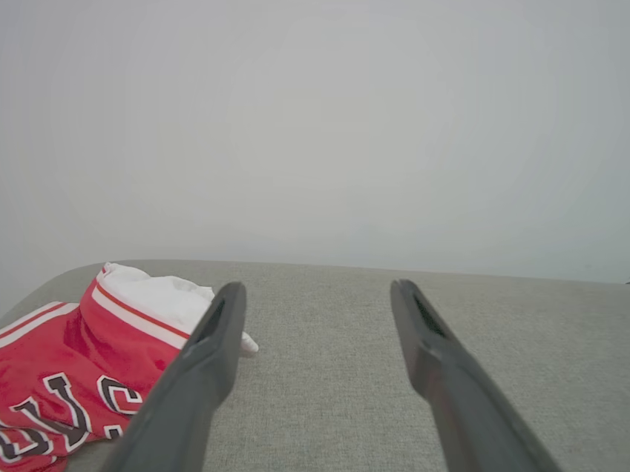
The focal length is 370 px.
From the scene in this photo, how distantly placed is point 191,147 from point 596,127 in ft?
2.17

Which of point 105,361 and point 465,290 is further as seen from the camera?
point 465,290

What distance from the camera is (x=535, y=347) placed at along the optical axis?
343 mm

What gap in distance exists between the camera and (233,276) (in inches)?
17.99

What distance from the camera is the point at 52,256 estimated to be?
2.146 feet

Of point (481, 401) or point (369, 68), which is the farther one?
point (369, 68)

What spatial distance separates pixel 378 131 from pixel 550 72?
0.28 metres

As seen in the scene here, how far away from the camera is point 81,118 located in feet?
1.81

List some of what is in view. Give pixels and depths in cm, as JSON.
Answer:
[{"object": "garment", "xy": [10, 395], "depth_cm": 22.1}]

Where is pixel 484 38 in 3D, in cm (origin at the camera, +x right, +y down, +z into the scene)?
(24.6, -28.9, 52.1)

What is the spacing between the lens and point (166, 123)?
1.831 feet

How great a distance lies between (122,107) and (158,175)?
11.3 centimetres

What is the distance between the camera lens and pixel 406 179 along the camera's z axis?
610 millimetres

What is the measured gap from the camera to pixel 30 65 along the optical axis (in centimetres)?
51.5

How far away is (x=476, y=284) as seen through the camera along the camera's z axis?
0.45m

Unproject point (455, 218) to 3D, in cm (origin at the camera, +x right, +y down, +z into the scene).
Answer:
(25.0, -3.0, 64.5)

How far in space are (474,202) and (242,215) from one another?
0.40 m
